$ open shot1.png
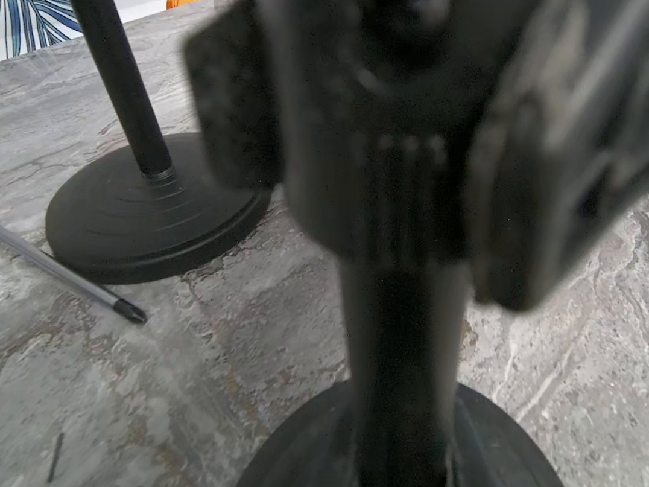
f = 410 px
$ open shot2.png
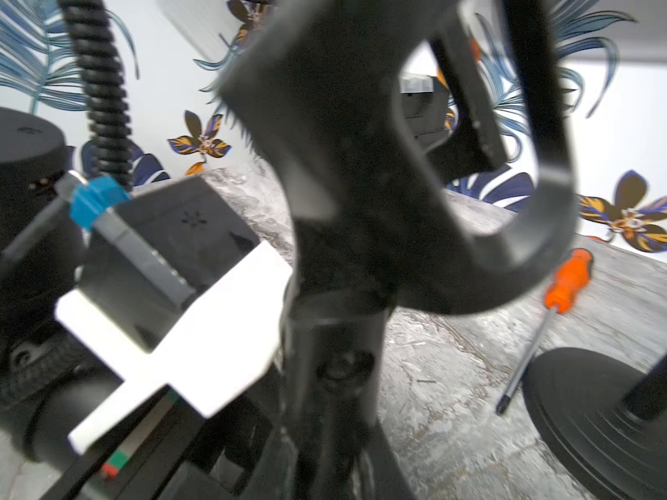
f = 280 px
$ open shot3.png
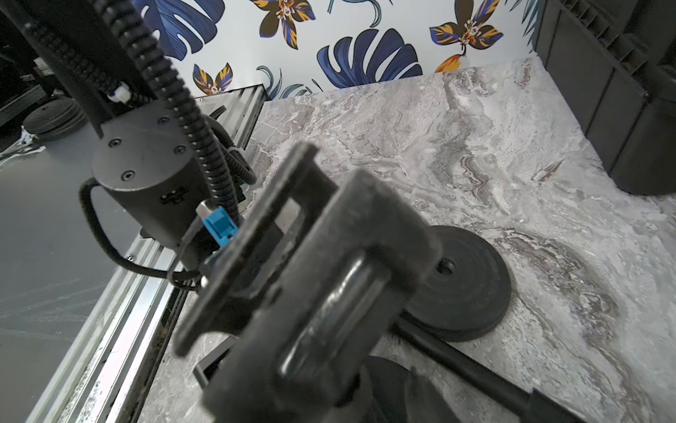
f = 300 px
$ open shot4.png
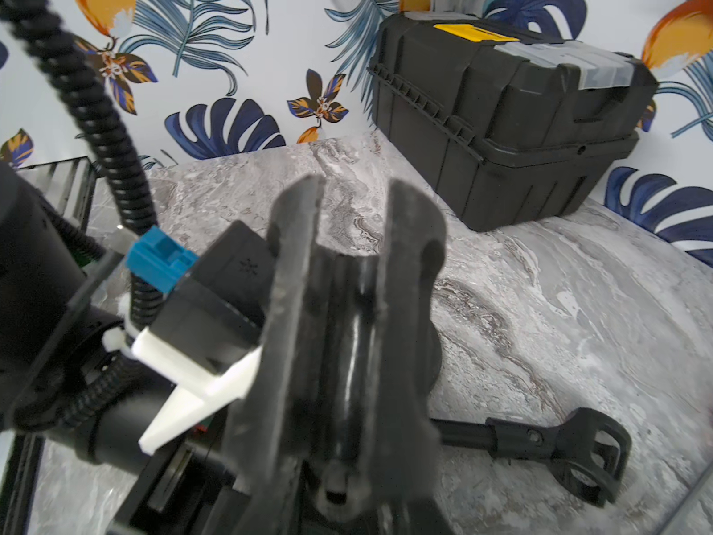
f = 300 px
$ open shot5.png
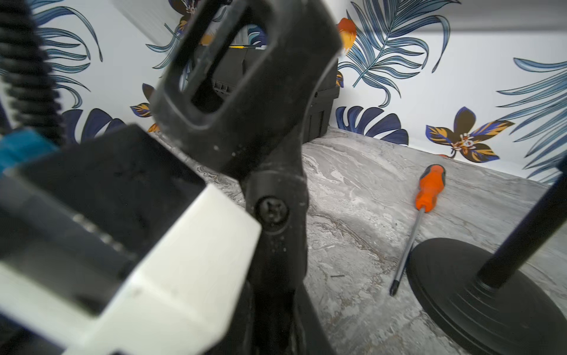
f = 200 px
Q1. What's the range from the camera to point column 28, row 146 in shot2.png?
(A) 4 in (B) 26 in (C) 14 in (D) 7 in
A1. A

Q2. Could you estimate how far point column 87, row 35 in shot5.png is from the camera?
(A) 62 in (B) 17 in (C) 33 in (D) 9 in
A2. B

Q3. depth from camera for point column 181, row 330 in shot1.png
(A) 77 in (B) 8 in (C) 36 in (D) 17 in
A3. B

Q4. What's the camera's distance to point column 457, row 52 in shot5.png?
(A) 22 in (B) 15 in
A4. B

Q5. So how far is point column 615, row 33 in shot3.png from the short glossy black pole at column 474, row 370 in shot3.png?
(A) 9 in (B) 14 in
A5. B

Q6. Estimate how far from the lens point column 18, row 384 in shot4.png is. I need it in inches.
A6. 4 in

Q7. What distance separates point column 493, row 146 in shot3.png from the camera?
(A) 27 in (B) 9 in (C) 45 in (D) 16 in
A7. D

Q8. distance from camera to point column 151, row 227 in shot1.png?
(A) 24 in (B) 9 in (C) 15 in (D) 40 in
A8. B

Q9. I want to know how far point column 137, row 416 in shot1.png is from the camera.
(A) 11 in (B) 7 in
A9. B

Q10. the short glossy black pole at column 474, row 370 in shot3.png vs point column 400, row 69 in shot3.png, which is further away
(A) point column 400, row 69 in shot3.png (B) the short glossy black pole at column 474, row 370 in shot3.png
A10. A

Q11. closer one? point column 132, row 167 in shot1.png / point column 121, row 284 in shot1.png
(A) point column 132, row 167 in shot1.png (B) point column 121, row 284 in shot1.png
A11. B

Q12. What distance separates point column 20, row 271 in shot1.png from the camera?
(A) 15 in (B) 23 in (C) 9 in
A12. C

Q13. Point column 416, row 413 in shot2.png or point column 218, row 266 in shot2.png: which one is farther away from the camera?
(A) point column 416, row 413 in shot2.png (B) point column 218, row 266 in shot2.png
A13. A

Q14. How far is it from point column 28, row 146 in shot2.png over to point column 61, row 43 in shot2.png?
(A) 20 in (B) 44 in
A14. A

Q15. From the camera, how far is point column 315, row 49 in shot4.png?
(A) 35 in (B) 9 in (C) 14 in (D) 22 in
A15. D

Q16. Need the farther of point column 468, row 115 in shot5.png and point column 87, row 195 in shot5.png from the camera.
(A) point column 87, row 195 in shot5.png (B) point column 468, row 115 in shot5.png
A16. B

